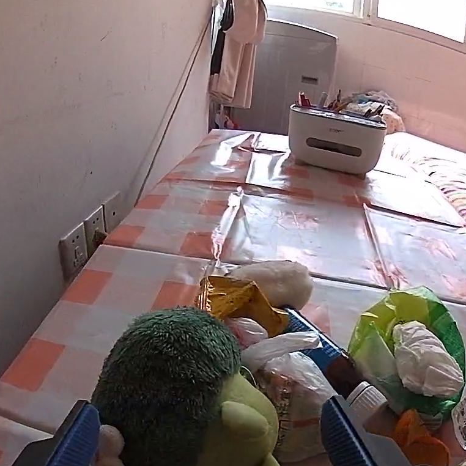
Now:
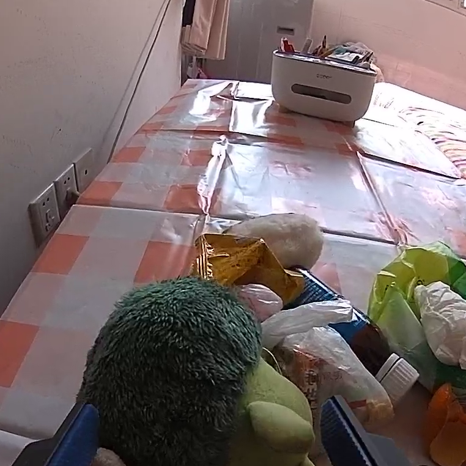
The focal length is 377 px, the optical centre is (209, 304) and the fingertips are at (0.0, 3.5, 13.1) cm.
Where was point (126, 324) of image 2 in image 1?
[134, 337]
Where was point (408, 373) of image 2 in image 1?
[376, 398]
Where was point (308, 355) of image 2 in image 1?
[283, 376]
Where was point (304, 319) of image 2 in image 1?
[280, 346]
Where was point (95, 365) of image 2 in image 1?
[109, 366]
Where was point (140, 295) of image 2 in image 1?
[146, 318]
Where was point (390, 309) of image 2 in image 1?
[367, 345]
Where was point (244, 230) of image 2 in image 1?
[241, 273]
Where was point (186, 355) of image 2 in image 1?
[175, 361]
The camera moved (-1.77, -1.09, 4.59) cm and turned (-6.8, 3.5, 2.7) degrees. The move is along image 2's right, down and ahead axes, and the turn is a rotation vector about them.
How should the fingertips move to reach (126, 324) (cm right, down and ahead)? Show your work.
Same point in image 1: (134, 337)
Lens distortion: small
With the camera's turn undone = (134, 337) rotated by (6.8, -3.5, -2.7) degrees = (111, 296)
Shift in y = 296 - 324 = -28 px
Pixels from centre = 296 - 304 = -8 px
Depth = (focal length · move down - pixels from centre · move ahead) / shift = (377 · (-1.09) - (-8) · 4.59) / (-28) = (-410.93 - (-36.72)) / (-28) = -374.21 / (-28) = 13.4 cm
Right of the camera = (x - centre x) · depth / focal length = (126 - 209) · 13.4 / 377 = -3.0 cm
Down from the camera = (y - centre y) · depth / focal length = (324 - 304) · 13.4 / 377 = 0.7 cm
From the fingertips = (right, down, depth) - fingertips = (-3.0, 0.7, 13.4) - (0.0, 3.5, 13.1) = (-3.0, -2.8, 0.3) cm
If I closed now, would that point be between the fingertips? no
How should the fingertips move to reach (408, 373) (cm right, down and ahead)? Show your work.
Same point in image 1: (376, 398)
Lens distortion: too large to triangulate
Depth by eye ≈ 19.9 cm
Right of the camera ≈ 11.8 cm
Down from the camera ≈ 4.1 cm
From the fingertips = (right, down, depth) - fingertips = (11.8, 4.1, 19.9) - (0.0, 3.5, 13.1) = (11.8, 0.6, 6.8) cm
If I closed now, would that point be between the fingertips? no
